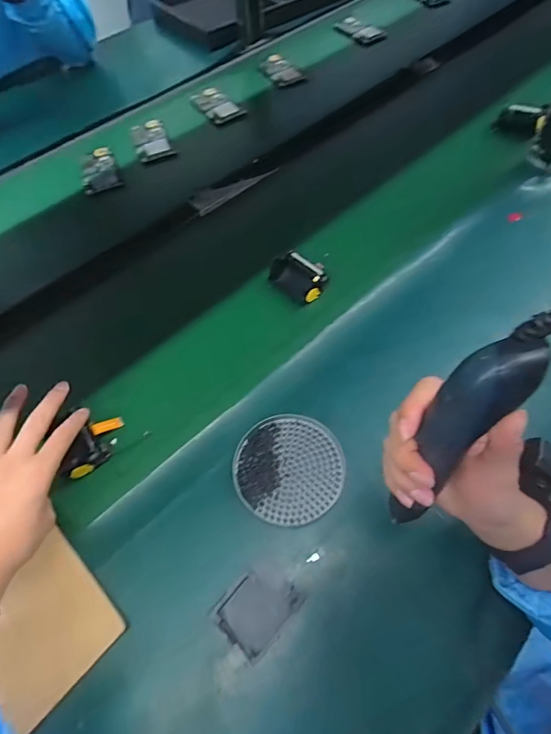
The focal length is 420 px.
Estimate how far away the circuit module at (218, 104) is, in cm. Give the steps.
Opposite edges: (201, 90), (233, 120)
Actual size ≈ 8.9 cm
Size in the image = √((233 − 201)² + (120 − 90)²) = 44 px
Distance = focal length × actual size / size in the image = 420 × 8.9 / 44 = 85.0 cm
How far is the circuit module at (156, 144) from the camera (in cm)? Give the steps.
Opposite edges: (144, 123), (159, 160)
Actual size ≈ 7.7 cm
Size in the image = √((159 − 144)² + (160 − 123)²) = 40 px
Distance = focal length × actual size / size in the image = 420 × 7.7 / 40 = 80.8 cm
